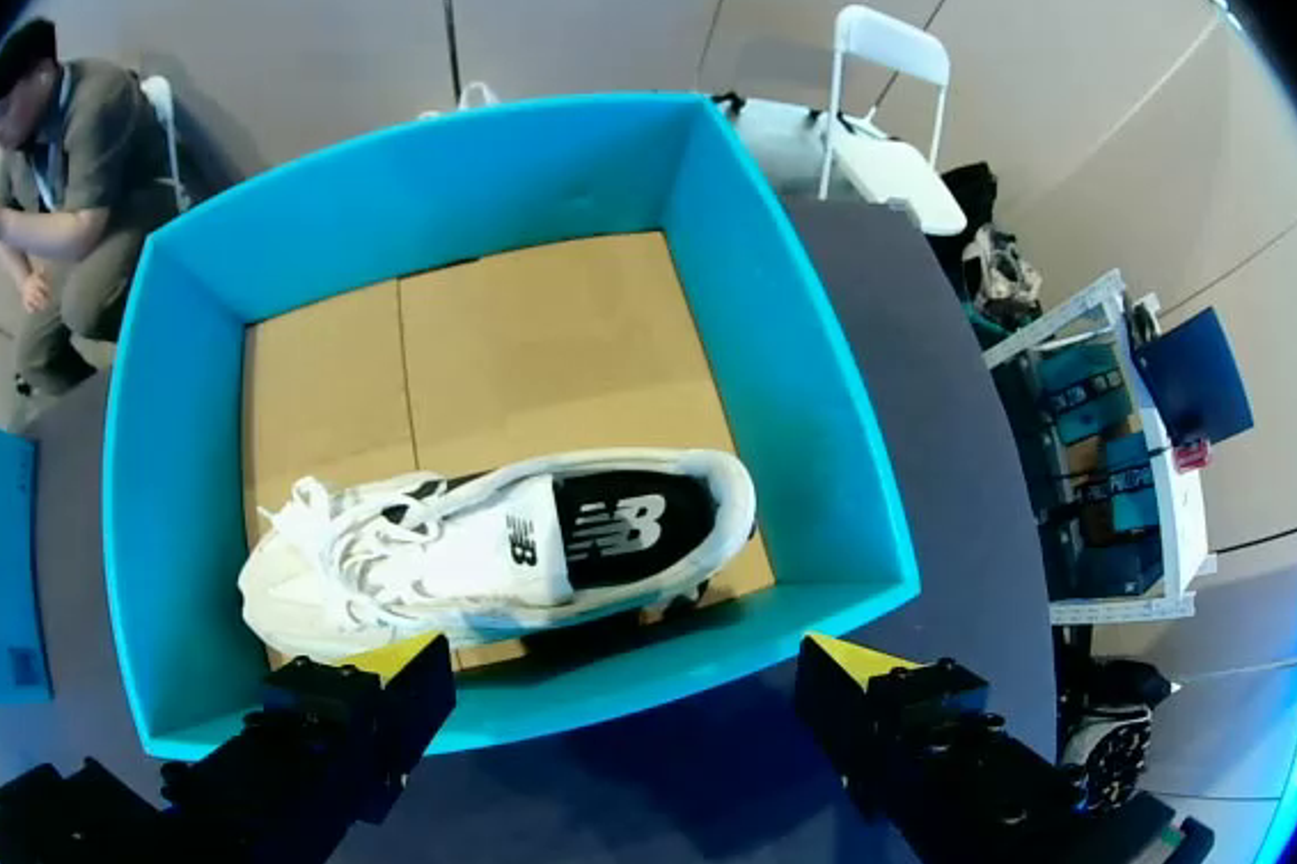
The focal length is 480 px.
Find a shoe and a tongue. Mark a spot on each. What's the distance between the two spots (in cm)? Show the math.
Shoe: pixel (555, 542), depth ≈ 18.7 cm
Tongue: pixel (498, 553), depth ≈ 19.0 cm
Difference in the image plane ≈ 2.5 cm
Depth difference = 19.0 - 18.7 = 0.3 cm
Straight-line distance = sqrt(difference in the image plane^2 + depth difference^2) = sqrt(2.5^2 + 0.3^2) = 2.5 cm
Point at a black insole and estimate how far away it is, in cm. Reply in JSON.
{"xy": [631, 521], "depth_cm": 25.8}
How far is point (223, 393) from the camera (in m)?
0.257
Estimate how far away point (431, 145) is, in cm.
21.5
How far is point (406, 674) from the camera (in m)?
0.084
